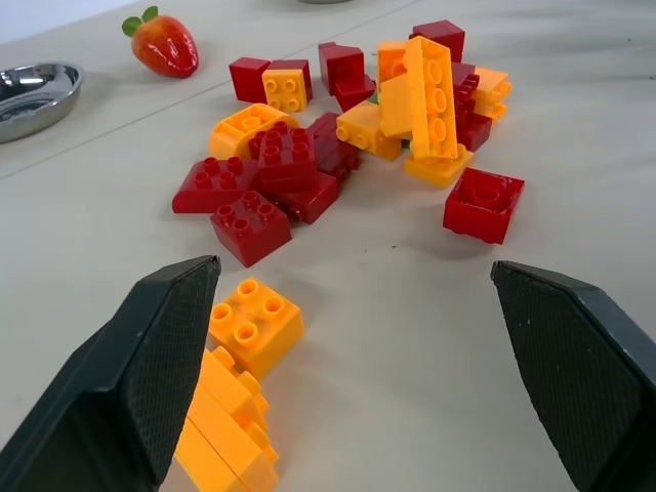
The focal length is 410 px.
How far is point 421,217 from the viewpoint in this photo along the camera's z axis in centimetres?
22.0

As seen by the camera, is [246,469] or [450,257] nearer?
[246,469]

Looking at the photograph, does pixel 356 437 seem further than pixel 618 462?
Yes

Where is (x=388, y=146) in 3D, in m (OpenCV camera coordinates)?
(0.038, -0.063, 0.251)

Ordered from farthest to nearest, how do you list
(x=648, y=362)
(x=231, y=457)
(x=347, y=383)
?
(x=347, y=383), (x=231, y=457), (x=648, y=362)

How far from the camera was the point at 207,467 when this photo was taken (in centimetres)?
12.0

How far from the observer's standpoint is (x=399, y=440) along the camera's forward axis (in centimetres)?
13.7

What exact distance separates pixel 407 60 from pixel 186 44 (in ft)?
0.921

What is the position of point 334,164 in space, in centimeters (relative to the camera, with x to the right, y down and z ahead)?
(0.4, -5.0, 24.3)

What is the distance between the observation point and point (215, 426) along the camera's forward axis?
5.00 inches

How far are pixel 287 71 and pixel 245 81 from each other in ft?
0.149

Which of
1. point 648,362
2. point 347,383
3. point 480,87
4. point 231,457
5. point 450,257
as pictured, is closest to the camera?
point 648,362

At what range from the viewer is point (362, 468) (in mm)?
134

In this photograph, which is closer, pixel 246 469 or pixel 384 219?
pixel 246 469

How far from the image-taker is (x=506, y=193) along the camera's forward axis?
195 mm

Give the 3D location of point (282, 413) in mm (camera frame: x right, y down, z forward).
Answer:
(-17, 63, 154)

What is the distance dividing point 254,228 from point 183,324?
0.130m

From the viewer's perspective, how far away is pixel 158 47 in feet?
1.261

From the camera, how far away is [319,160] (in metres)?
0.247

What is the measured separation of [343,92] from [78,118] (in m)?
0.264

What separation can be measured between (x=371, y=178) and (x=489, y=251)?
0.086 meters

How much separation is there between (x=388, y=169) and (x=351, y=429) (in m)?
0.160

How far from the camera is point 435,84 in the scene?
0.687 ft
